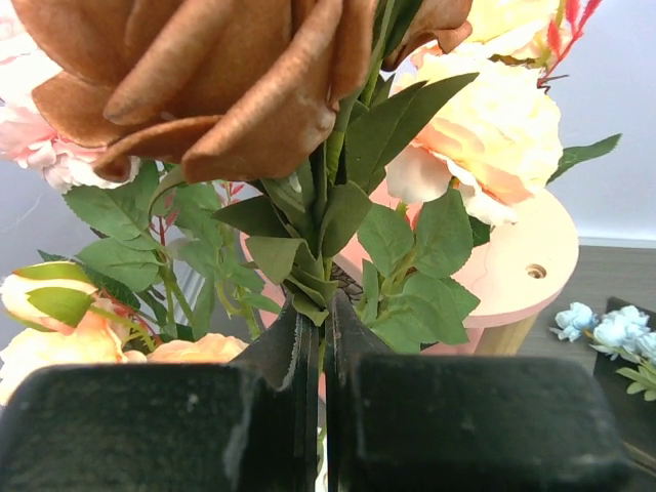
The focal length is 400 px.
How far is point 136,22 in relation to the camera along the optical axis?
70 mm

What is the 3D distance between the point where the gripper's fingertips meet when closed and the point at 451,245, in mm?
55

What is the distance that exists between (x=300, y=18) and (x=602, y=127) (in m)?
0.725

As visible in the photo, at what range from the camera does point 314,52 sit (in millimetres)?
74

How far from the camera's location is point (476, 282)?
264mm

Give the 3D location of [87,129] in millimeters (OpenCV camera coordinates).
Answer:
(-49, -24, 81)

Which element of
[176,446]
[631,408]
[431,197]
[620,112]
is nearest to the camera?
[176,446]

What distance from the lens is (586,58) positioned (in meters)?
0.563

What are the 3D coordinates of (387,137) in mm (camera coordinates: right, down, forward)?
(16, -31, 113)

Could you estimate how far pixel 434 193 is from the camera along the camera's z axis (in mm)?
145

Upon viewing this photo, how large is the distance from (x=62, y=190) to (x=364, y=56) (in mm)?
165

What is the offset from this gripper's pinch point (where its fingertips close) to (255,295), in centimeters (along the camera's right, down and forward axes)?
(-4.7, 1.4, 12.5)

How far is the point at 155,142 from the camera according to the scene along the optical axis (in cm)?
8.1

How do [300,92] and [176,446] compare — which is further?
[300,92]

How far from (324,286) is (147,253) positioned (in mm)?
131

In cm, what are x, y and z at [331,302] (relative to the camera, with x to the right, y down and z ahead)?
(0.1, 1.7, 12.4)

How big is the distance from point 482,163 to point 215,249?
172 mm

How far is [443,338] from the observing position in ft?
0.588

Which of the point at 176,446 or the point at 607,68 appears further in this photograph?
the point at 607,68

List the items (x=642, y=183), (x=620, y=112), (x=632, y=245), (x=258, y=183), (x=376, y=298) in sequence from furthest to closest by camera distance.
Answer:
1. (x=632, y=245)
2. (x=642, y=183)
3. (x=620, y=112)
4. (x=376, y=298)
5. (x=258, y=183)

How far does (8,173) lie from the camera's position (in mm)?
414

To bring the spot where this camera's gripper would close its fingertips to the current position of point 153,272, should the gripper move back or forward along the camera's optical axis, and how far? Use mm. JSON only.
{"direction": "forward", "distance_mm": 64}

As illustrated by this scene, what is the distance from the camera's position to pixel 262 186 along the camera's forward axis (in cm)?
10.3

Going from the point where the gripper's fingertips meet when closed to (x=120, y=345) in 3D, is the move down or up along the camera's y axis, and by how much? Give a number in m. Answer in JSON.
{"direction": "down", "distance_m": 0.024}

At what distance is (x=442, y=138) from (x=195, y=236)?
0.168m

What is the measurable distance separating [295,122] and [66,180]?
139 mm
